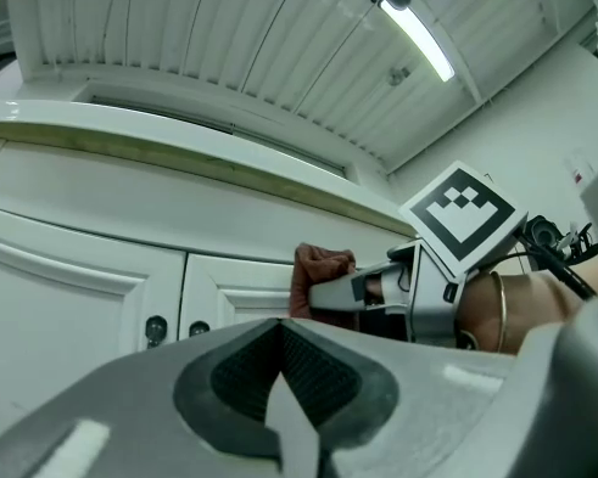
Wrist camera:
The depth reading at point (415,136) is 8 ft.
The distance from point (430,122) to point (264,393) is 11 ft.
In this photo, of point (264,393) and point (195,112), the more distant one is point (195,112).
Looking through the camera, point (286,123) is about 7 ft away.
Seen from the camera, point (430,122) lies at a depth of 7 ft.
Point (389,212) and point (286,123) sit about 7 ft from each other.
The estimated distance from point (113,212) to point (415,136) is 11 ft.
